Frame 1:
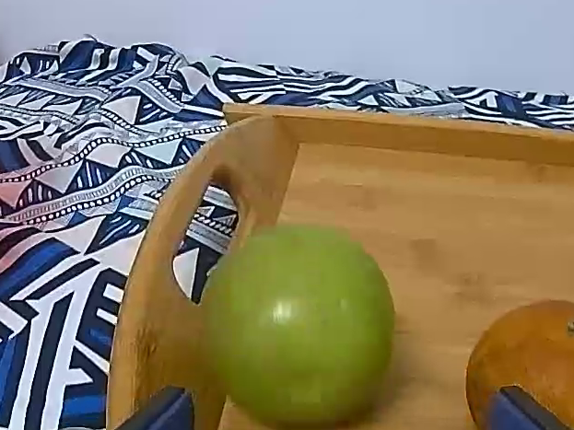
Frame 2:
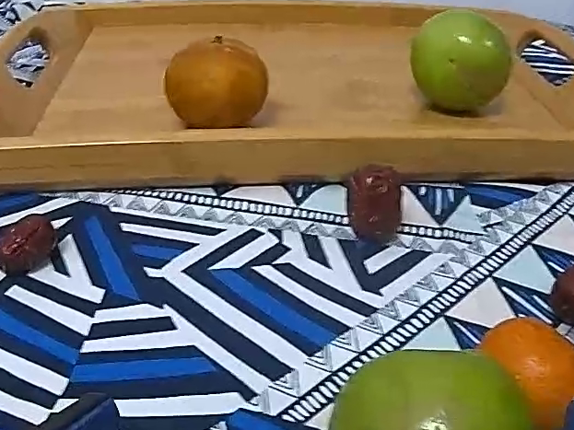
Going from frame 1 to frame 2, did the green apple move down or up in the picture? up
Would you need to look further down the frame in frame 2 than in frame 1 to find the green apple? no
